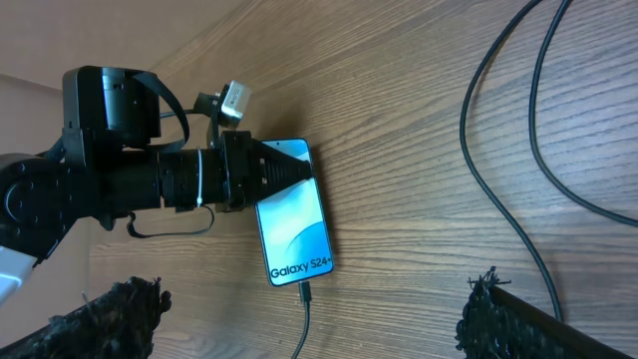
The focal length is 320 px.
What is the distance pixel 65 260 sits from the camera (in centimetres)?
80.6

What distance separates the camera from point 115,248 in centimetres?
75.0

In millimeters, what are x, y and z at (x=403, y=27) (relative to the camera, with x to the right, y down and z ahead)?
(98, -168, 360)

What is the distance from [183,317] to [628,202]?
60.9 cm

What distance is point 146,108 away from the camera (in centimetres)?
28.1

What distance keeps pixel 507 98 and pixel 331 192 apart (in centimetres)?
20.9

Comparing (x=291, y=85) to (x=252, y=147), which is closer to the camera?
(x=252, y=147)

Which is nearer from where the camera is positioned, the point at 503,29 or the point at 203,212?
the point at 503,29

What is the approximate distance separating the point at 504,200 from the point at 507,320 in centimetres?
24.4

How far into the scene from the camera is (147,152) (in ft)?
0.98

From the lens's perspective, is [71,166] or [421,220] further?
[421,220]

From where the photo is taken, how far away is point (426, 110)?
0.34 m

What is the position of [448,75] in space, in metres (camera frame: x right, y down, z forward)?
(0.134, -0.104, 0.326)

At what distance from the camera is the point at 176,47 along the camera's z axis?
64.8 cm

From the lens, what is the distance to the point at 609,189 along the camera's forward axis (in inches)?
9.65

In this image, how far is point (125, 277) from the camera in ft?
2.33

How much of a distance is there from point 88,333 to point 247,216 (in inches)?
16.68

